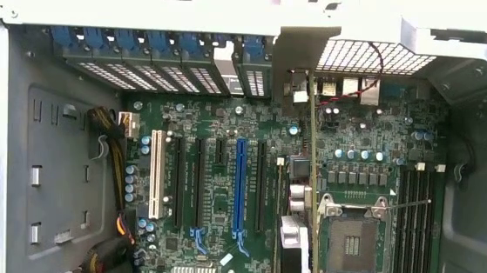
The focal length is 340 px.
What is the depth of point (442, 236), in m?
0.350
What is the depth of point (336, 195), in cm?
34.6
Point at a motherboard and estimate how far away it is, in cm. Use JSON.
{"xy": [219, 166], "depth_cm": 34.3}
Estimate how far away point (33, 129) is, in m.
0.218
